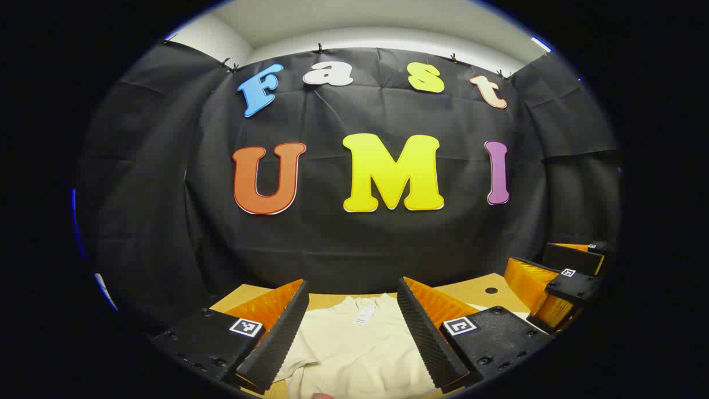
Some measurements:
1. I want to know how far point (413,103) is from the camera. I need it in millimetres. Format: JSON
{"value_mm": 616}
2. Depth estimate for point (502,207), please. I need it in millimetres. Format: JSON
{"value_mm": 581}
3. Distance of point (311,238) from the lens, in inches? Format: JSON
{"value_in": 22.9}
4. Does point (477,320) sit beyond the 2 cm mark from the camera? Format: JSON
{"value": true}
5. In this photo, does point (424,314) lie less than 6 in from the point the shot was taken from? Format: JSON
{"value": true}
